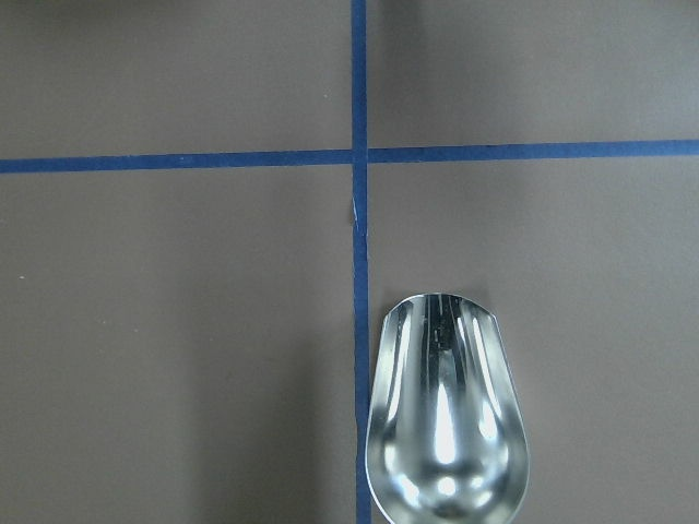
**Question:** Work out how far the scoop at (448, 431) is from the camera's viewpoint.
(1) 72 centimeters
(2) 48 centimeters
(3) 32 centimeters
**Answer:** 3

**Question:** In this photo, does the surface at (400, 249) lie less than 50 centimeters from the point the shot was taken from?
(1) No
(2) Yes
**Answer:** 2

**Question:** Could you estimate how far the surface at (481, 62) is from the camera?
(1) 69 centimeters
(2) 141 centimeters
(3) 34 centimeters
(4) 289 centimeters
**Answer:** 3

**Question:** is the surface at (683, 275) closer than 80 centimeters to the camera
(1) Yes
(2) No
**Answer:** 1

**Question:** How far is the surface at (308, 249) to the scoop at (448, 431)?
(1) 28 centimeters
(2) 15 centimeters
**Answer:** 2

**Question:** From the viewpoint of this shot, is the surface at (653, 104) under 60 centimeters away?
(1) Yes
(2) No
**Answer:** 1

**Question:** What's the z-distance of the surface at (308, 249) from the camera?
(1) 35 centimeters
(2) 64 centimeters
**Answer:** 1

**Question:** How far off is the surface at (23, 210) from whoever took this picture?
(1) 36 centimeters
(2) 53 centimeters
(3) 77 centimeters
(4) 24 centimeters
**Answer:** 1

